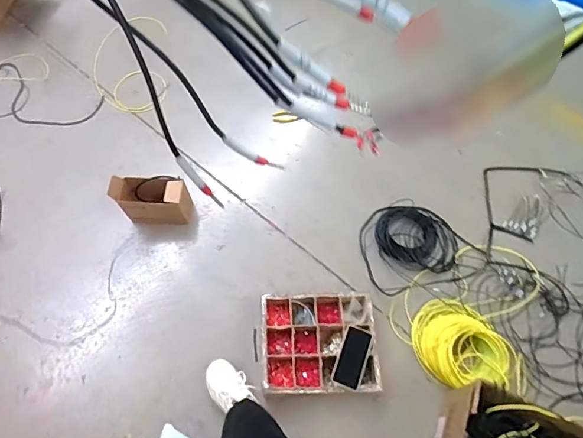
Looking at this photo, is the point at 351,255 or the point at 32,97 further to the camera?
the point at 32,97

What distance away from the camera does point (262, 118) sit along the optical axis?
1.75 m

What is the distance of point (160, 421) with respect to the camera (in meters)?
1.23

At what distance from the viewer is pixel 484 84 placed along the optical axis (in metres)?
1.59

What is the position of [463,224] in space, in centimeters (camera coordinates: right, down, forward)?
(58.7, 1.7, 153.5)

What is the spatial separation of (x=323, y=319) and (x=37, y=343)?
89.0 centimetres

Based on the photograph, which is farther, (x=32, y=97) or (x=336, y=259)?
(x=32, y=97)

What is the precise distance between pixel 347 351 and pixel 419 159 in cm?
76.2

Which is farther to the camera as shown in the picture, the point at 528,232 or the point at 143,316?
the point at 528,232

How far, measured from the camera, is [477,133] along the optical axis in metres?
1.74

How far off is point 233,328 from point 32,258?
77.7 cm

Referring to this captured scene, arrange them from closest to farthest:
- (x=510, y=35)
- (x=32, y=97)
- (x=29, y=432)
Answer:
(x=29, y=432) < (x=510, y=35) < (x=32, y=97)

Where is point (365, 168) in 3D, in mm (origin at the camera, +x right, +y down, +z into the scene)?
(270, -186, 1597)

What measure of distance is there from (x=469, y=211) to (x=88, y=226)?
52.97 inches

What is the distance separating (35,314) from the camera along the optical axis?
1386 mm

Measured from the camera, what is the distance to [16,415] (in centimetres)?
125.4

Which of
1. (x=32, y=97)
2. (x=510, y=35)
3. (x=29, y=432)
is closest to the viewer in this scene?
(x=29, y=432)

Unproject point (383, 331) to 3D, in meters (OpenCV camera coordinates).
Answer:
(0.274, 0.337, 1.350)

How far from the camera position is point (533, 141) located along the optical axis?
1.60 m

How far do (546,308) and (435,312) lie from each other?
13.57 inches

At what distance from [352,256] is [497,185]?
571 millimetres

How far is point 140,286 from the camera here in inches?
55.11

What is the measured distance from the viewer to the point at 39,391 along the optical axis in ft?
4.19
